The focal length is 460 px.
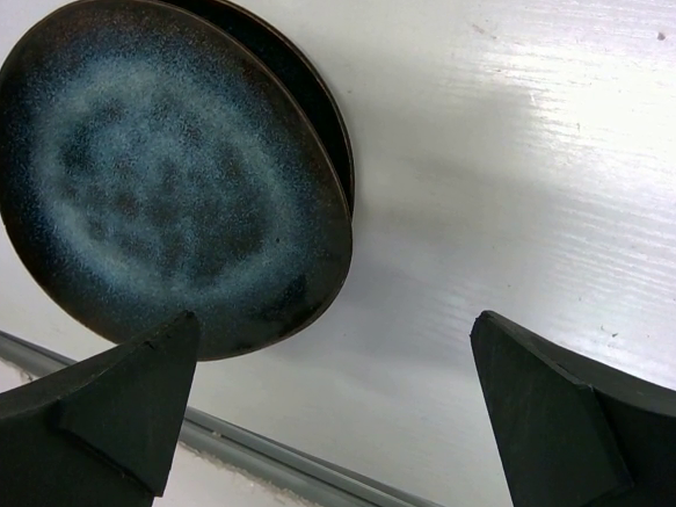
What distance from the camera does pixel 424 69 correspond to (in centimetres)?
18.8

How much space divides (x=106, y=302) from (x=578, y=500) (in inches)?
9.27

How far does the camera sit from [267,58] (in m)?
0.192

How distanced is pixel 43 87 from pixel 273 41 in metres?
0.123

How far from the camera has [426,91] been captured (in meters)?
0.190

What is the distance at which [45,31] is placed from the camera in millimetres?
208

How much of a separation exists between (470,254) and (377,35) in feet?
0.335

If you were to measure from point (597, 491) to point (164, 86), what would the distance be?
0.211m

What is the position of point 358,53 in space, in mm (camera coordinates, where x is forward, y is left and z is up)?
(195, -9, 86)

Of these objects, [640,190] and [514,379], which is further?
[640,190]

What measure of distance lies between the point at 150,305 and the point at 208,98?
112 mm

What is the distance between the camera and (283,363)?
0.251m

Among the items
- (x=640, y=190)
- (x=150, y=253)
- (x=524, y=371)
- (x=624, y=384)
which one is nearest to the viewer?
(x=624, y=384)

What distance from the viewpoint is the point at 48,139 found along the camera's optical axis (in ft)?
0.765

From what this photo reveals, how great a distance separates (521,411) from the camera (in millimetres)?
110

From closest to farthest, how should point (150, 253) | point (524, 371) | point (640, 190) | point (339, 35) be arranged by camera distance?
1. point (524, 371)
2. point (640, 190)
3. point (339, 35)
4. point (150, 253)

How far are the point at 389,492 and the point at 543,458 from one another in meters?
0.178

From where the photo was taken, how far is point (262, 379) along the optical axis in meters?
0.259

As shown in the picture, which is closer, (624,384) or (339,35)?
(624,384)

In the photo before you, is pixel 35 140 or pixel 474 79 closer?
pixel 474 79

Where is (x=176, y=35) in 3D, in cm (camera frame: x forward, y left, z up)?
(19.0, 6.7, 9.1)

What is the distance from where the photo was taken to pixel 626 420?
0.070m

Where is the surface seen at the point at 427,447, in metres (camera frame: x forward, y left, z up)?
(0.237, -0.047, -0.101)
